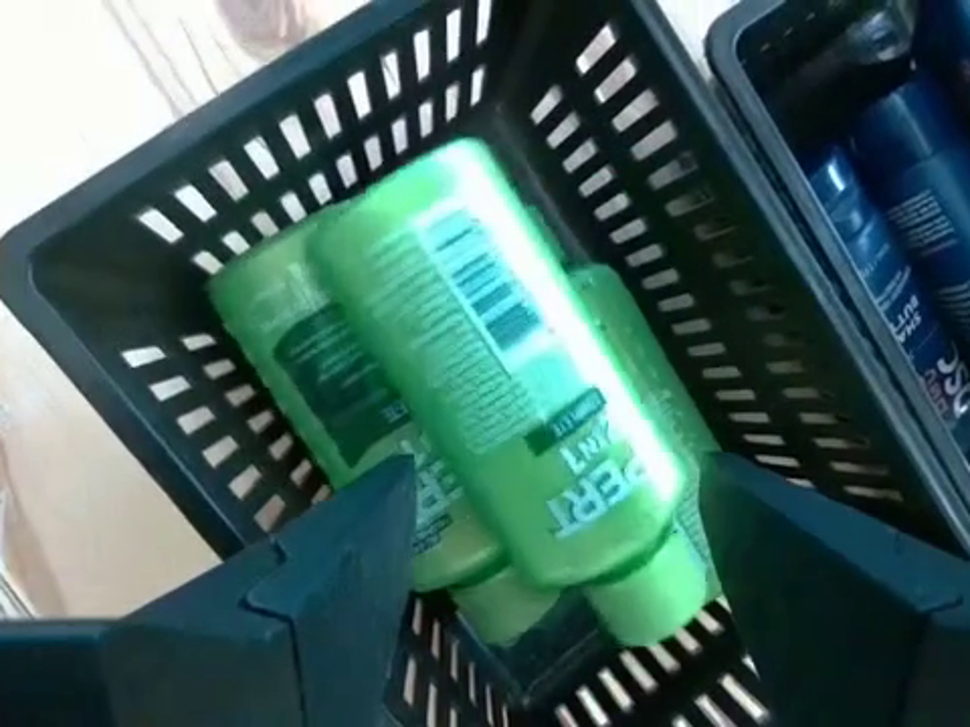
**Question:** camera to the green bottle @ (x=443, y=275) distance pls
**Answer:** 4.5 inches

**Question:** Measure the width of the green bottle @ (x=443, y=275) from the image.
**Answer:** 1.4 inches

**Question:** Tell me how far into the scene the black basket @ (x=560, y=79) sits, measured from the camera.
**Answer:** 5.4 inches

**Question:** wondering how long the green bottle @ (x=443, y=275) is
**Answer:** 4.0 inches

